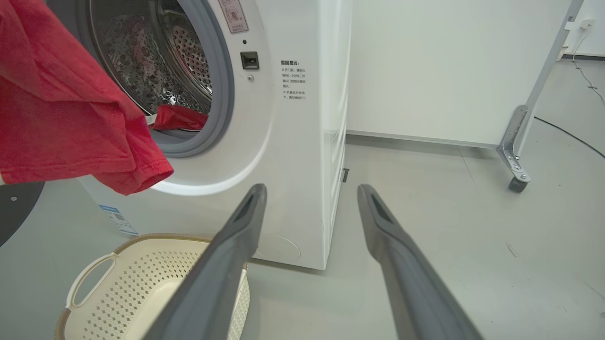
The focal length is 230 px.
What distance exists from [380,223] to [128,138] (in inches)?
11.09

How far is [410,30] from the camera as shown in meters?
0.661

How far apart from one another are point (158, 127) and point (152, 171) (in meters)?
0.219

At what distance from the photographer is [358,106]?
33.43 inches

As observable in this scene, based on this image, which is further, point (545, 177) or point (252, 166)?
point (545, 177)

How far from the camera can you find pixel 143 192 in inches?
18.40

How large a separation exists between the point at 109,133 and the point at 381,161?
812 millimetres

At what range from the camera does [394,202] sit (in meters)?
0.707

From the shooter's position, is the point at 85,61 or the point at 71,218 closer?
the point at 85,61

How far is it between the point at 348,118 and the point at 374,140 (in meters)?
0.184

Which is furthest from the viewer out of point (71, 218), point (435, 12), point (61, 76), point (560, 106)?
point (560, 106)

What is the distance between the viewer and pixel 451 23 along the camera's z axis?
624mm

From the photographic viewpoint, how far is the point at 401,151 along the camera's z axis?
91.6 centimetres

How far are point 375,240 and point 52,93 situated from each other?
28.2 cm

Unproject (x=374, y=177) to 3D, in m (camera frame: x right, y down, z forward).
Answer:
(0.255, 0.032, 0.801)

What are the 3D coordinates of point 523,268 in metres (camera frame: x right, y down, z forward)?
(0.522, 0.234, 0.519)

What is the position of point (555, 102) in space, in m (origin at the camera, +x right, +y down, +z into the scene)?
(1.410, -0.366, 1.211)

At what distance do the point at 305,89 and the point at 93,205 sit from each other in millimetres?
856

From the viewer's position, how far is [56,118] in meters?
0.214

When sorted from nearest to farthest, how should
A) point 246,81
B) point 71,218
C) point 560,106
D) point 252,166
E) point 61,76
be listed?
1. point 61,76
2. point 246,81
3. point 252,166
4. point 71,218
5. point 560,106

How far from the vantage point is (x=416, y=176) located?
796 mm

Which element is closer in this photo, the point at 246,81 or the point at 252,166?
the point at 246,81

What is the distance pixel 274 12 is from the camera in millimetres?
229
